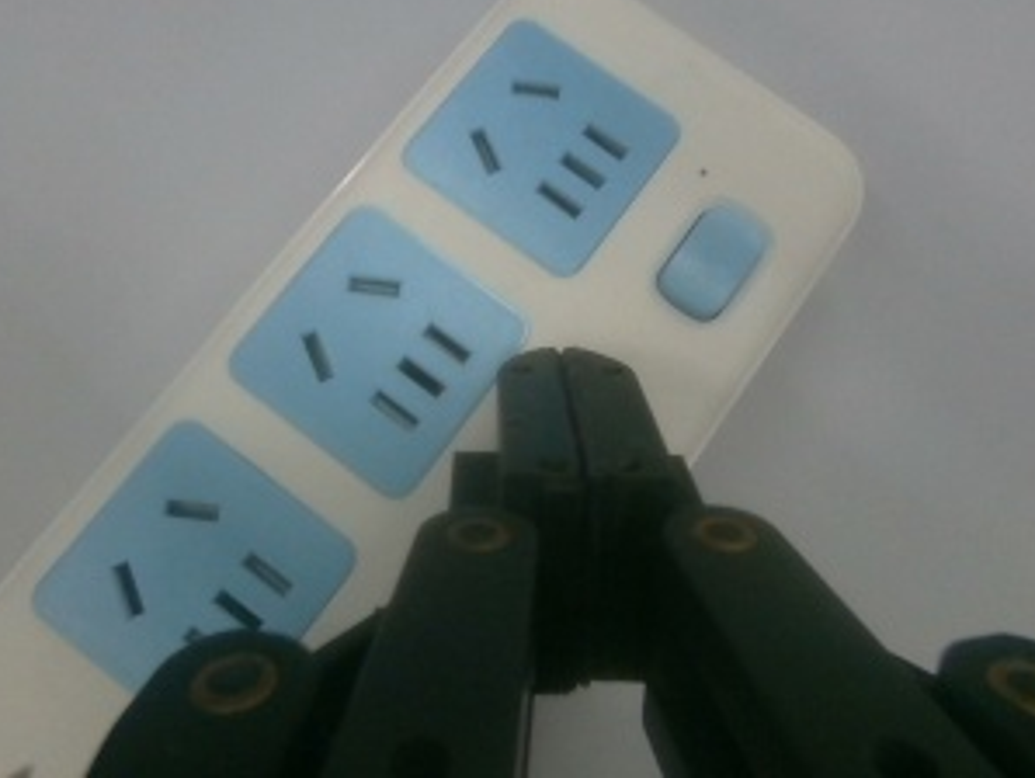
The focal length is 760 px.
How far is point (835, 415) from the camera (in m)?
0.147
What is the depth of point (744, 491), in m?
0.143
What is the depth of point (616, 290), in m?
0.111
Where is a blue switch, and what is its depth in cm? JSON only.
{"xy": [710, 265], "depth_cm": 11.1}
